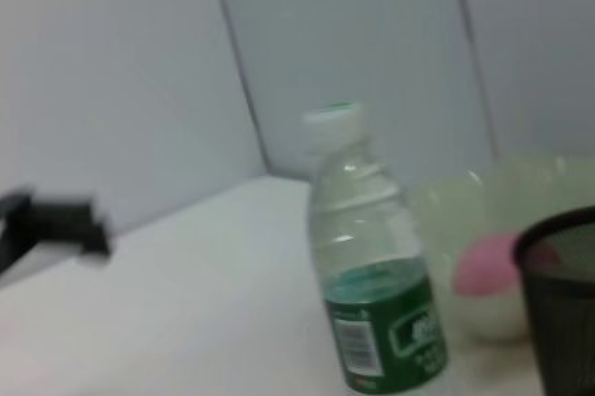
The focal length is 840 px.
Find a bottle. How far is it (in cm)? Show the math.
Position in the image: (368, 261)
Opposite edges: (319, 283), (423, 257)
Span in pixels = sqrt((423 - 319)^2 + (283 - 257)^2) = 107 px
Real span: about 5.6 cm
Depth = focal length * real span / span in pixels = 840 * 5.6 / 107 = 44.0 cm
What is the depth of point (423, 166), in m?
0.775
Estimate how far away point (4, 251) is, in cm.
46.5
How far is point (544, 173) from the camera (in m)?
0.620
